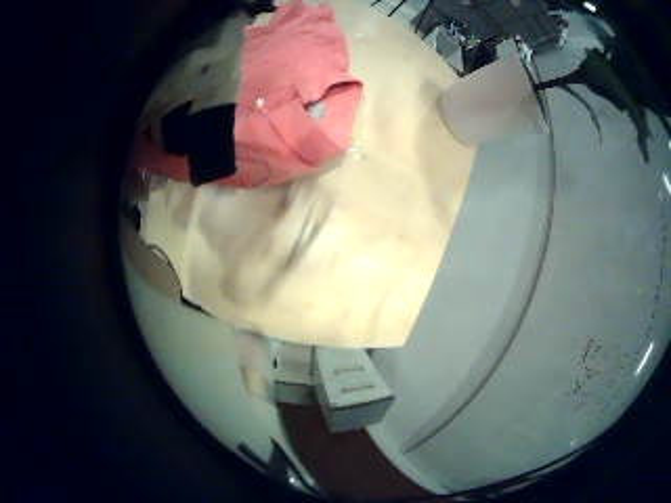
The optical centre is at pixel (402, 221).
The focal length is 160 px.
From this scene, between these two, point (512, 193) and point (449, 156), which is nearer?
point (449, 156)

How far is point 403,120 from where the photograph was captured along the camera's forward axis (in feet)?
0.91

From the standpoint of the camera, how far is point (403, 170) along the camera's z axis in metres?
0.29

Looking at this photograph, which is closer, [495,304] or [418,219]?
[418,219]

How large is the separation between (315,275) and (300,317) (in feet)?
0.28

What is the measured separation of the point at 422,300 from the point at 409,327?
7.9 centimetres

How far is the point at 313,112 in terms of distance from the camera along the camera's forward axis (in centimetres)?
14.4

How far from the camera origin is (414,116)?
28.9 cm

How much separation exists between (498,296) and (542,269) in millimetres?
222

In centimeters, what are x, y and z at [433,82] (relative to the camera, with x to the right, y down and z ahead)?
(7.5, -34.7, 30.7)

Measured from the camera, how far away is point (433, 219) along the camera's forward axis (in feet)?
1.12

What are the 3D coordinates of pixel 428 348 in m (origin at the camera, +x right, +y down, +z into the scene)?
(0.138, 0.684, 0.692)

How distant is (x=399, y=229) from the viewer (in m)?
0.30

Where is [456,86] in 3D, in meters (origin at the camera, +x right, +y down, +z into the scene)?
(0.119, -0.304, 0.274)

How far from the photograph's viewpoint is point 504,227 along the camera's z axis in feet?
2.22

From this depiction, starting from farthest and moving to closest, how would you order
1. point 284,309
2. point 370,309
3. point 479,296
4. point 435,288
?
point 435,288
point 479,296
point 370,309
point 284,309

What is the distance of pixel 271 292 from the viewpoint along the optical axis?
0.604 ft

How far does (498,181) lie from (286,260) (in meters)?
0.95

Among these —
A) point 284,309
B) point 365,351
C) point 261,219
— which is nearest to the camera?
point 261,219

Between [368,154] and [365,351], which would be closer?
[368,154]

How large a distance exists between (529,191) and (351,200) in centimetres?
80.7

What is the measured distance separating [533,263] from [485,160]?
2.164 ft

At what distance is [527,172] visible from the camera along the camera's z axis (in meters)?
0.66
